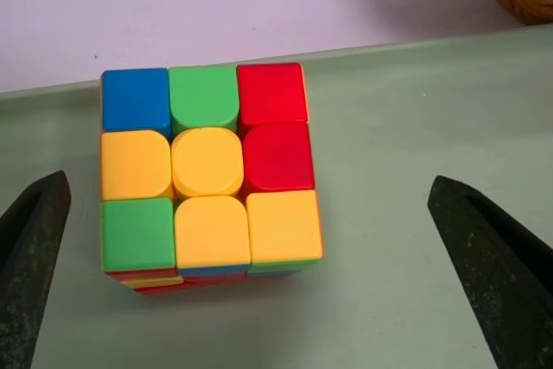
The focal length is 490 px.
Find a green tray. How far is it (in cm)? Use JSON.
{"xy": [393, 271], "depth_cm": 17.5}
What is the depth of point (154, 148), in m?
0.127
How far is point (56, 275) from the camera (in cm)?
17.3
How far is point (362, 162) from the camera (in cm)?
18.6
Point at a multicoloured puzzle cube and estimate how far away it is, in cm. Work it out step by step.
Pixel: (208, 173)
Edges: (101, 183), (314, 173)
Span in the image = √((314 − 101)² + (183 − 173)²) = 213 px
Real span ≈ 5.5 cm
Depth = focal length × real span / span in the image = 490 × 5.5 / 213 = 12.7 cm
